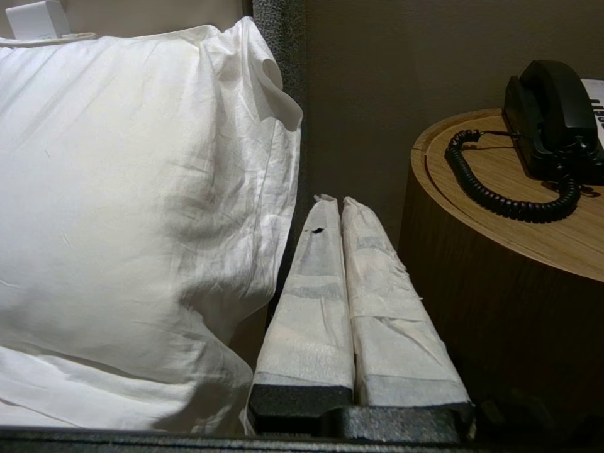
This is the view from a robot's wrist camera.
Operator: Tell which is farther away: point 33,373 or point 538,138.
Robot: Point 538,138
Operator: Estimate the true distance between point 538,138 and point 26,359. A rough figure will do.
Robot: 52 centimeters
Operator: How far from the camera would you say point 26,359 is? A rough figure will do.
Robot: 27 centimeters
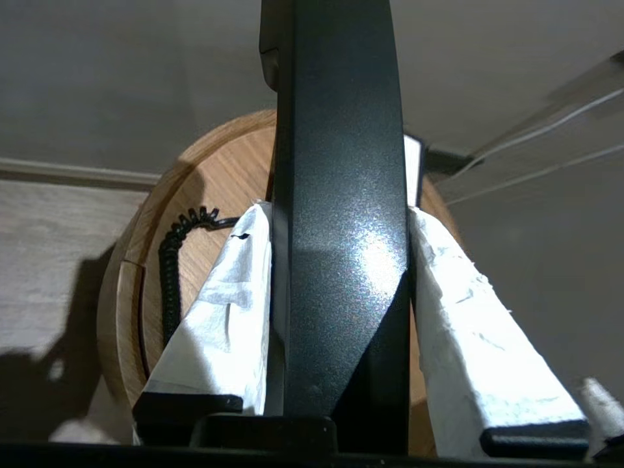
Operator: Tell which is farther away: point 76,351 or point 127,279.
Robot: Point 76,351
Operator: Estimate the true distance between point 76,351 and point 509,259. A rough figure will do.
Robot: 102 centimeters
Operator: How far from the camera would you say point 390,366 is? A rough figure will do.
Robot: 11 centimeters
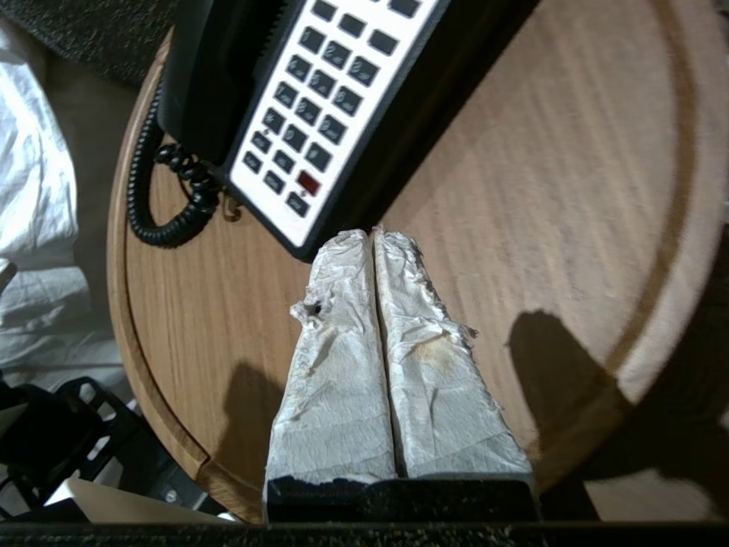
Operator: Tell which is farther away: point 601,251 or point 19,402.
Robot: Point 19,402
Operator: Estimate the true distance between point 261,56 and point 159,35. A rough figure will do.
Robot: 35 centimeters
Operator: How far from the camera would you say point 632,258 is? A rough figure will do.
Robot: 20 centimeters
